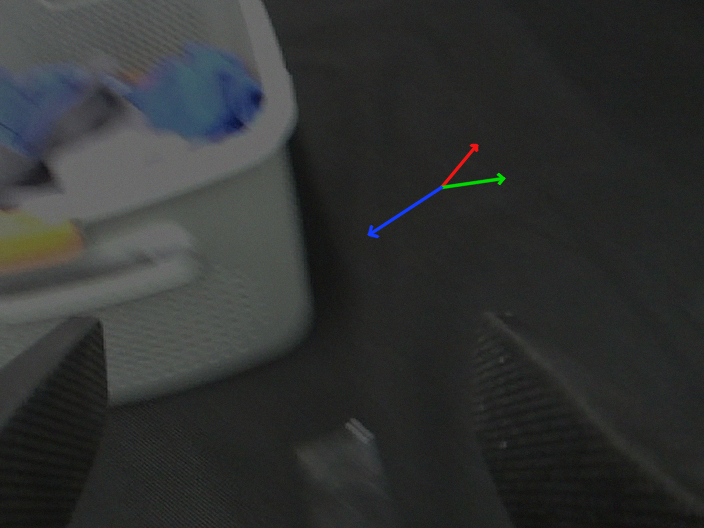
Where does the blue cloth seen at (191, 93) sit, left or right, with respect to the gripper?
Left.
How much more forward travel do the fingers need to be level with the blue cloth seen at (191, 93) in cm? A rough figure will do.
43 cm.
